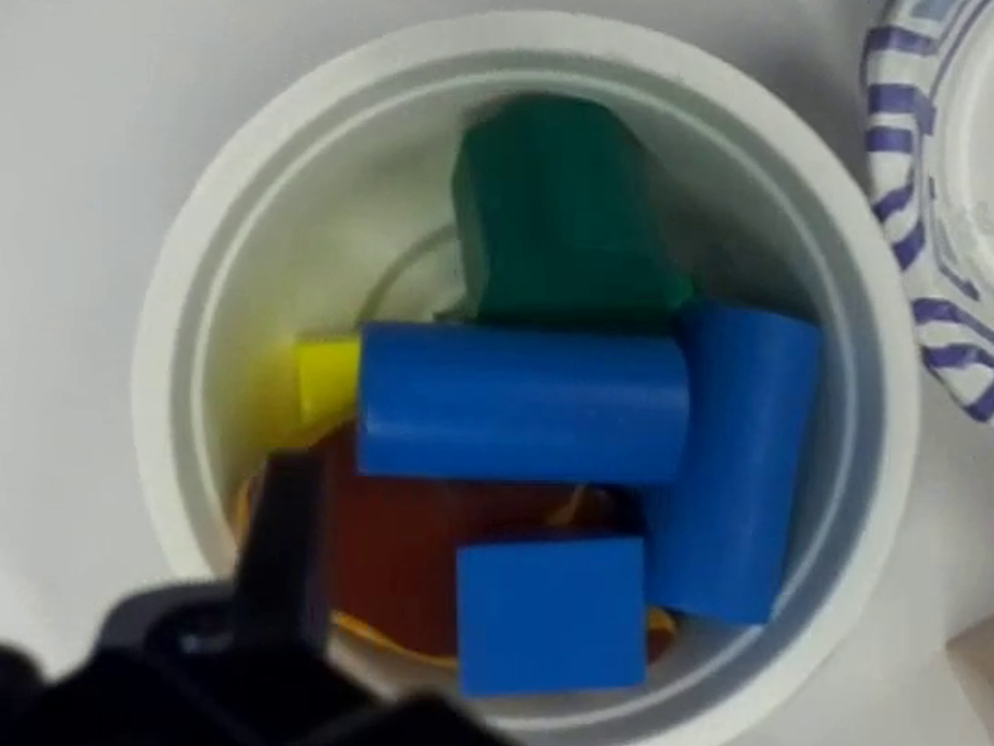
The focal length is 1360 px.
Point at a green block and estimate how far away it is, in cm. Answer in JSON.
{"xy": [558, 213], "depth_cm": 27.0}
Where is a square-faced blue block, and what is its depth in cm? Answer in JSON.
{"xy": [549, 613], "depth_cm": 27.3}
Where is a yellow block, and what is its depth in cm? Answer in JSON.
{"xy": [324, 379], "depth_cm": 29.5}
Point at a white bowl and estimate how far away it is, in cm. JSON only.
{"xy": [351, 218], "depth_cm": 29.5}
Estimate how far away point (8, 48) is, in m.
0.320
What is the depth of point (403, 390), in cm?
26.2
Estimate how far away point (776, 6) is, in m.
0.320
